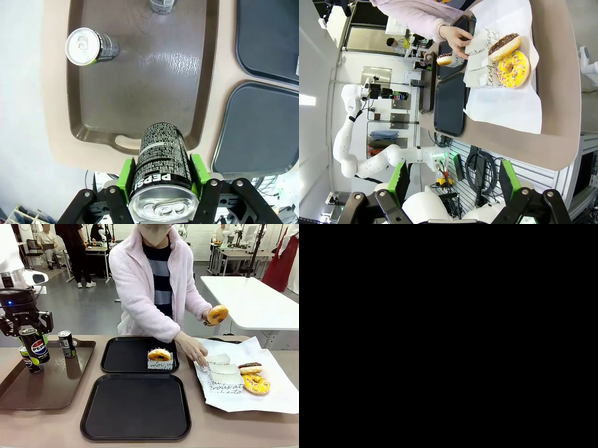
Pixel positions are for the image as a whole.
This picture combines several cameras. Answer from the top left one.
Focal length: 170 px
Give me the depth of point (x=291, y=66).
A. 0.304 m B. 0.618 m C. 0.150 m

A

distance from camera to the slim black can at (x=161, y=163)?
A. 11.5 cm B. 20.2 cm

A

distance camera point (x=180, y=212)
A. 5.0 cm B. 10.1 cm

B

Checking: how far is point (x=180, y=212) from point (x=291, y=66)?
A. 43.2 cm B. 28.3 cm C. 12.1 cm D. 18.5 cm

A

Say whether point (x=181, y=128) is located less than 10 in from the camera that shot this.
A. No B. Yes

A

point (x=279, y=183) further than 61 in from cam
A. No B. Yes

A

